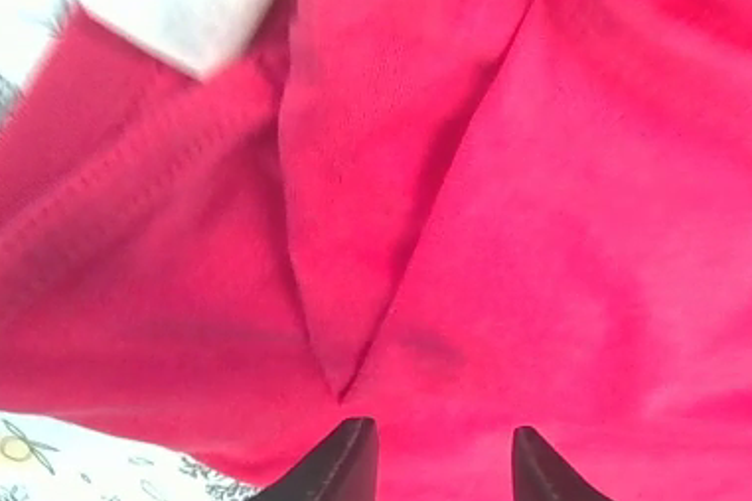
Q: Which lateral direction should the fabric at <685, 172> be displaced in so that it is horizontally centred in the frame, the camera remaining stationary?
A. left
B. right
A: A
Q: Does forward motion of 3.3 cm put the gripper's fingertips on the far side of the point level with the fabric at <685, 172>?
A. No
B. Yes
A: A
